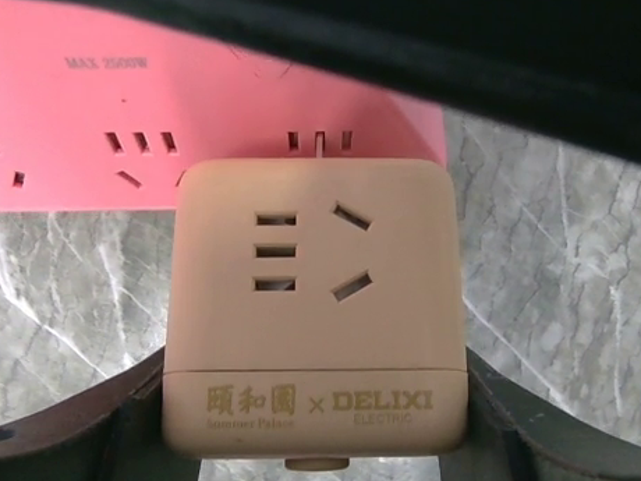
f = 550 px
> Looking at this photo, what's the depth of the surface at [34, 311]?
Roughly 175 mm.
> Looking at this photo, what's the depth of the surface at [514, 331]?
Roughly 179 mm.
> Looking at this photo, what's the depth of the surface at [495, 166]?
Roughly 174 mm.
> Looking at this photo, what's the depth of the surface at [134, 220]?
Roughly 174 mm.
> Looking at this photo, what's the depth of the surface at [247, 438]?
Roughly 91 mm.
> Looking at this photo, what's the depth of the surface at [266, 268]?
Roughly 101 mm.
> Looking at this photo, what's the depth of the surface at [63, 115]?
Roughly 117 mm.
